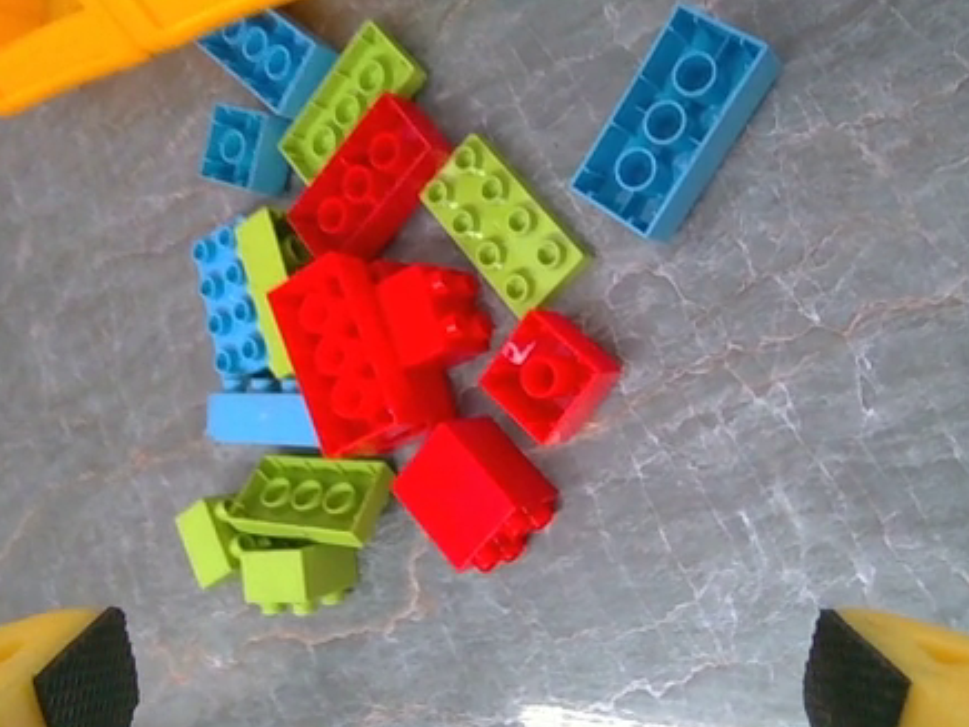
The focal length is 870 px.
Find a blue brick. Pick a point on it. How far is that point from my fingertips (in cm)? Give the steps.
Where the fingertips would meet: pixel (468, 648), depth ≈ 9.3 cm
Blue brick: pixel (705, 78), depth ≈ 26.3 cm
Forward = object depth - fingertip depth = 26.3 - 9.3 = 17.0 cm
Right of the fingertips ≈ 7.3 cm
Down from the fingertips ≈ -10.9 cm
Distance = √(forward² + right² + down²) = √(17.0² + 7.3² + (-10.9)²) = 21.5 cm
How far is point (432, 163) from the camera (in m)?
0.310
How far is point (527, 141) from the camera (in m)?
0.308
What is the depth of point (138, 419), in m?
0.413
